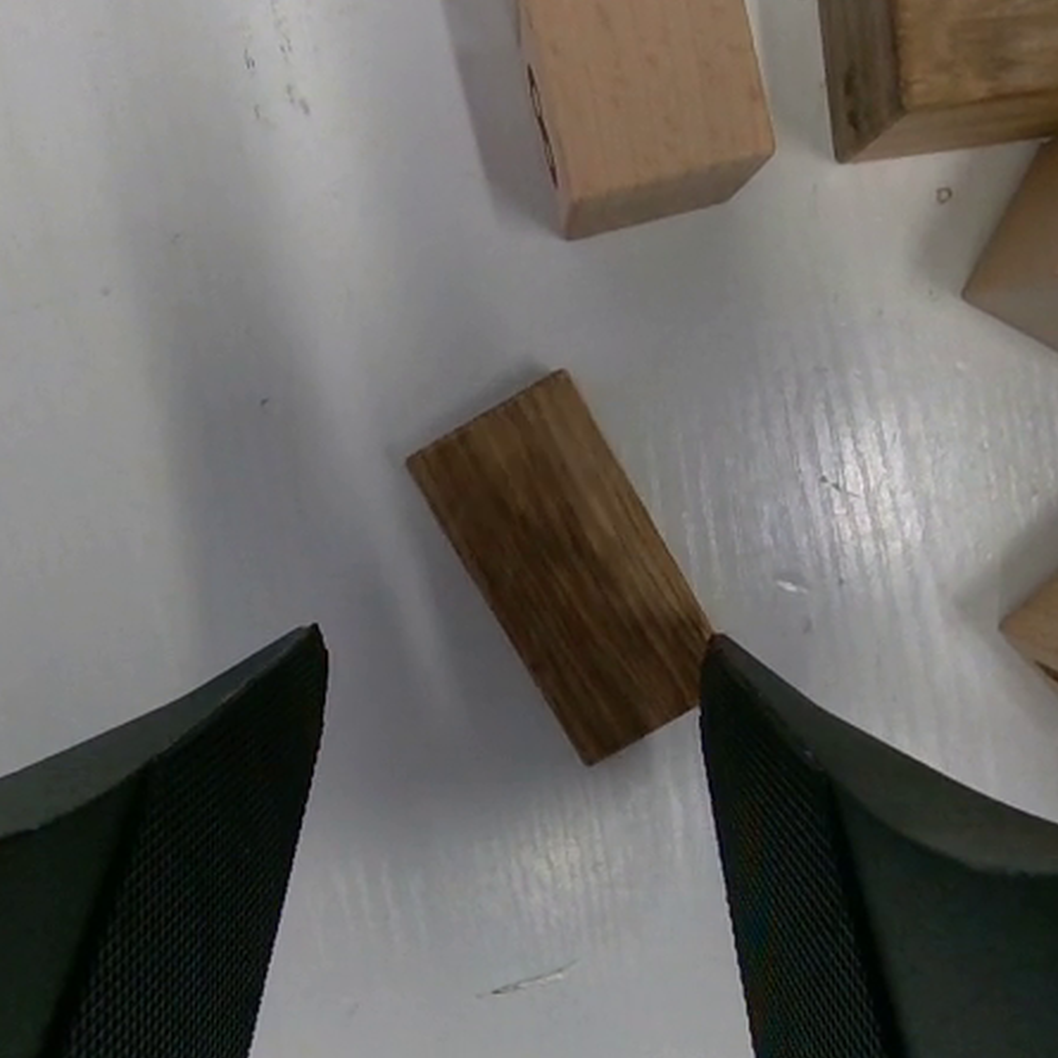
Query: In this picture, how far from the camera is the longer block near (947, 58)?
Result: 0.126 meters
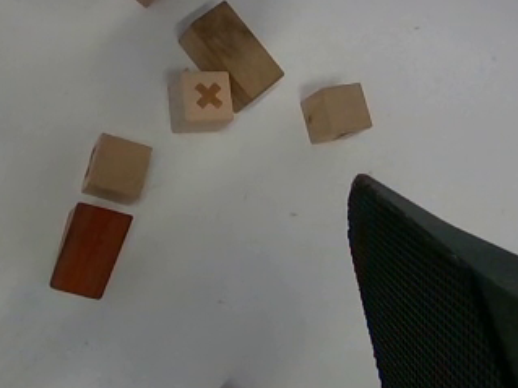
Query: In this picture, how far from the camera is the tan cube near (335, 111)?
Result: 0.393 meters
